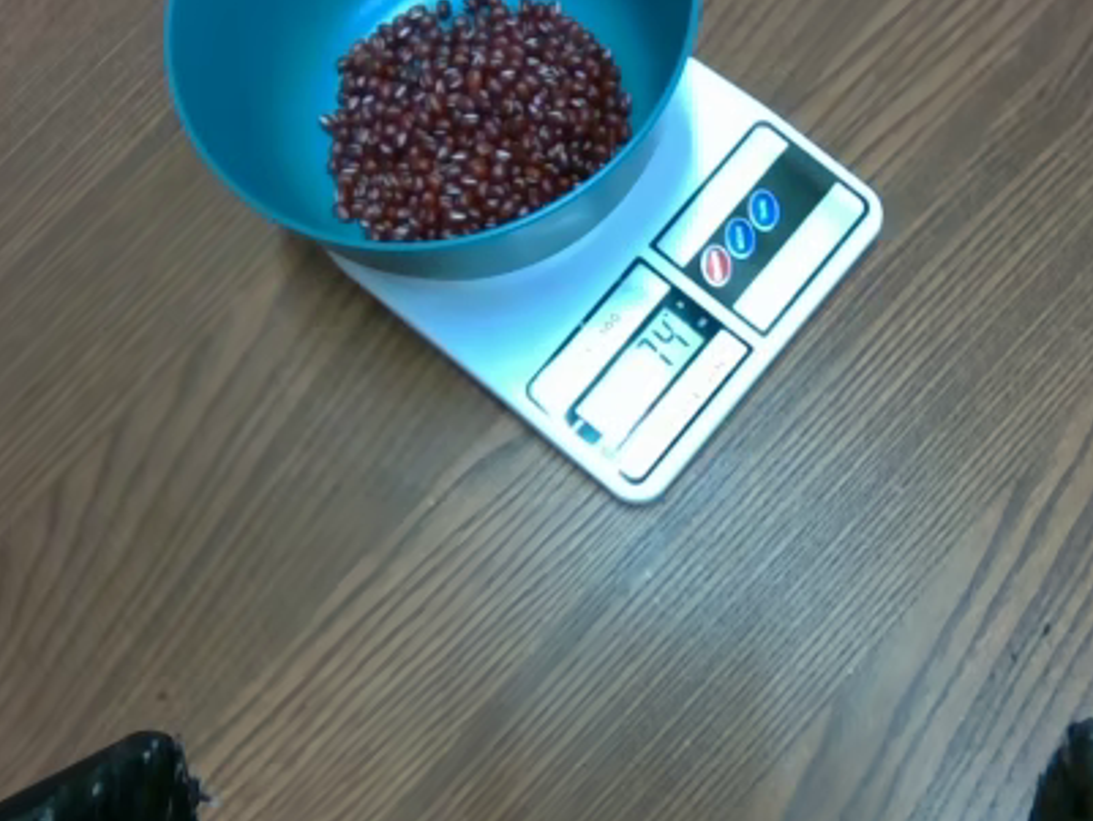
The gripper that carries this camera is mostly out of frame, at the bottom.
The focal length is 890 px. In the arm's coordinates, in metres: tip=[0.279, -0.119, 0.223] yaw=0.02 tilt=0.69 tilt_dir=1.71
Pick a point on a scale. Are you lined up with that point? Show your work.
Scale: pixel (688, 323)
Going straight down, the gripper lands at: (678, 710)
Error right in the picture ≈ 0.004 m
Error up in the picture ≈ 0.140 m
Picture right, in the arm's axes = (cos(yaw), sin(yaw)) = (cos(0.02), sin(0.02)) = (1.000, 0.020)
Picture up, in the arm's axes = (-sin(yaw), cos(yaw)) = (-0.020, 1.000)
Move = error right · picture right + error up · picture up = 0.004 · (1.000, 0.020) + 0.140 · (-0.020, 1.000) = (0.001, 0.140) m
New position = tip + move = (0.279, -0.119) + (0.001, 0.140) = (0.280, 0.021) m
Distance to move = √(0.001² + 0.140²) = 0.140 m
Lined up (within 0.02 m)? 0.140 ≥ 0.02, so no
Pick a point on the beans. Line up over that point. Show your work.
Beans: pixel (475, 113)
Going straight down, the gripper lands at: (678, 710)
Error right in the picture ≈ -0.071 m
Error up in the picture ≈ 0.207 m
Picture right, in the arm's axes = (cos(yaw), sin(yaw)) = (cos(0.02), sin(0.02)) = (1.000, 0.020)
Picture up, in the arm's axes = (-sin(yaw), cos(yaw)) = (-0.020, 1.000)
Move = error right · picture right + error up · picture up = -0.071 · (1.000, 0.020) + 0.207 · (-0.020, 1.000) = (-0.075, 0.206) m
New position = tip + move = (0.279, -0.119) + (-0.075, 0.206) = (0.204, 0.087) m
Distance to move = √((-0.075)² + 0.206²) = 0.219 m
Lined up already (within 0.02 m)? 0.219 ≥ 0.02, so no
